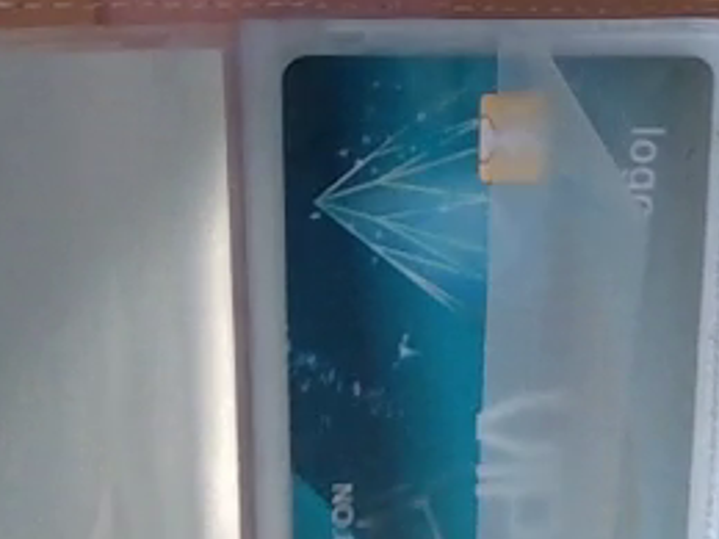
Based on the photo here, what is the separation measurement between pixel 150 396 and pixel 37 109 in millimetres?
37

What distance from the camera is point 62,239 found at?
13.3 cm

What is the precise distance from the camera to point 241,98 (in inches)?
5.73

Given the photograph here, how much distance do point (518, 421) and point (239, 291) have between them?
39 mm

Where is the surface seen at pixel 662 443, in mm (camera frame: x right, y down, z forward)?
(41, 23, 158)

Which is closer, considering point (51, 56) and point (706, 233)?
point (51, 56)

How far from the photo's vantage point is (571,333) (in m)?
0.152

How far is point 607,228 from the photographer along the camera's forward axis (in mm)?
149

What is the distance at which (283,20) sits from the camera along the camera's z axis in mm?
148

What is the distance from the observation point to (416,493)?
0.155 m

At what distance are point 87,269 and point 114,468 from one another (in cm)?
2.4

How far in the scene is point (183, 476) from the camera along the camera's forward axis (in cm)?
15.0

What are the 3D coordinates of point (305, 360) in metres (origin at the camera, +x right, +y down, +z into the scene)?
(-0.006, 0.011, 0.150)

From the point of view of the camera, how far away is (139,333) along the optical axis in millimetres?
142

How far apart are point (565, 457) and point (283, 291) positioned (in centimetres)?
4.3

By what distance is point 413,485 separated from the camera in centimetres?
15.5

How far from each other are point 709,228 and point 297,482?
0.062 metres

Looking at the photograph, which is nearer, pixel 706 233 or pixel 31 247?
pixel 31 247

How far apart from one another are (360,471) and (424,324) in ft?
0.068

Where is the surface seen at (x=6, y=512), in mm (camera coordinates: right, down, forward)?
(-38, 26, 133)
